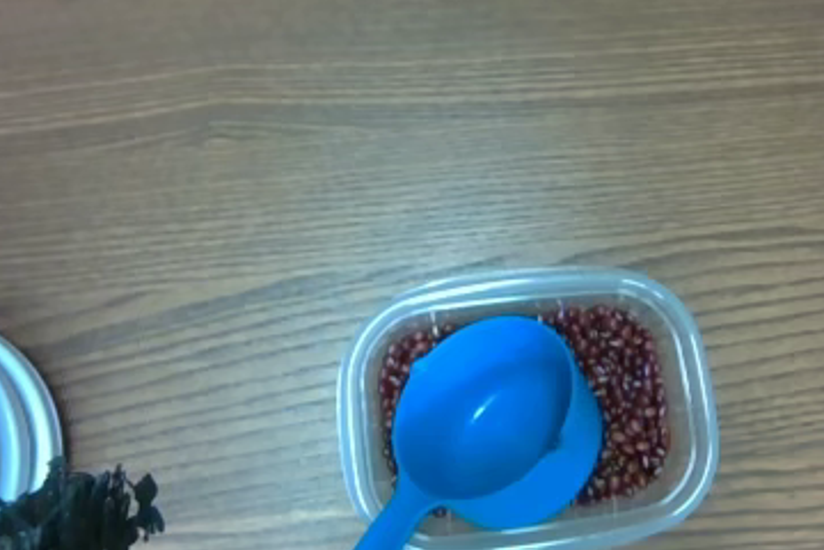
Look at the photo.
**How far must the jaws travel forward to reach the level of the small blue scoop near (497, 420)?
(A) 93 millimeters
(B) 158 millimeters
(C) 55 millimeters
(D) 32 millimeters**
(B)

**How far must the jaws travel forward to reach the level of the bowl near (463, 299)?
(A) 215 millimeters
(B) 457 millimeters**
(A)

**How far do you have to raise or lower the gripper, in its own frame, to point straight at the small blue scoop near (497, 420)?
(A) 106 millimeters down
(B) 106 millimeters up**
(A)

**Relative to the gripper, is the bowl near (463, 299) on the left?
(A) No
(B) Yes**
(B)

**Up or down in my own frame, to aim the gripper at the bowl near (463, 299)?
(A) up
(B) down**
(B)

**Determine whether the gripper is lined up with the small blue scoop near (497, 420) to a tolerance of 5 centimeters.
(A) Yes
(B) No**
(B)

